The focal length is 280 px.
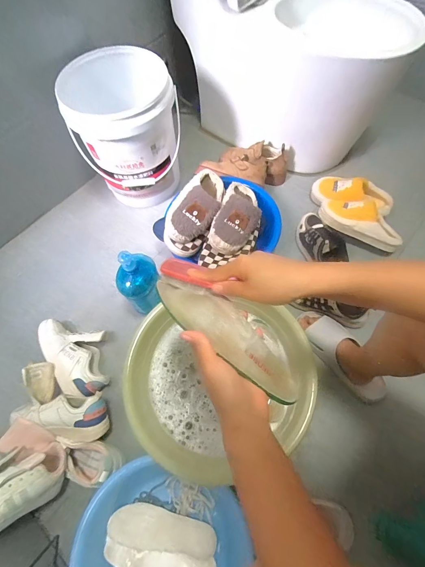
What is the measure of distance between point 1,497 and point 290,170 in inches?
44.50

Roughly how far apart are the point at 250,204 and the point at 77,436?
69.0 cm

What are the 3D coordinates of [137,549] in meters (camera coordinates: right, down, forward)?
(-0.152, 0.541, 0.576)

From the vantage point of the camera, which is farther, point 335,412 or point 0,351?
point 0,351

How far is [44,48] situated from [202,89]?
18.55 inches

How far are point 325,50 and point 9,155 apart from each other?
106.8 cm

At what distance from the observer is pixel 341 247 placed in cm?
80.3

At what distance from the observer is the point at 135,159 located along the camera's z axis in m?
0.80

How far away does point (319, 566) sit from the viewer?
22.3 centimetres

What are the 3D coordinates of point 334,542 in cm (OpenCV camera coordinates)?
(10.2, 21.5, 23.6)

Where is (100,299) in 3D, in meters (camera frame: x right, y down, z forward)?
(-0.336, 0.048, 0.854)

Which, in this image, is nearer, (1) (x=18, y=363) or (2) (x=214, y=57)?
(1) (x=18, y=363)

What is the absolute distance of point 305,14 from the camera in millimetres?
837

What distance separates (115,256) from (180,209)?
0.30 m

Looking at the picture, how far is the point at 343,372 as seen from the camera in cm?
72.4

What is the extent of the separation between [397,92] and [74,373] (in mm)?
1492

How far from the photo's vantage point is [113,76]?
2.642 feet

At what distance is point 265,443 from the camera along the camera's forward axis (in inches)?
10.80

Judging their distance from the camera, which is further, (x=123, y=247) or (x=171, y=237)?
(x=123, y=247)

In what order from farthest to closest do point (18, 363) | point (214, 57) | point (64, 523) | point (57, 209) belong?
point (57, 209) → point (214, 57) → point (18, 363) → point (64, 523)

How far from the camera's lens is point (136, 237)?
3.074 feet

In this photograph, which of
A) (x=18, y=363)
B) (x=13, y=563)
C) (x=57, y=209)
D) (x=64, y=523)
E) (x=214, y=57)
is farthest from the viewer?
(x=57, y=209)

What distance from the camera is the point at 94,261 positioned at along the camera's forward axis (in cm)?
90.7
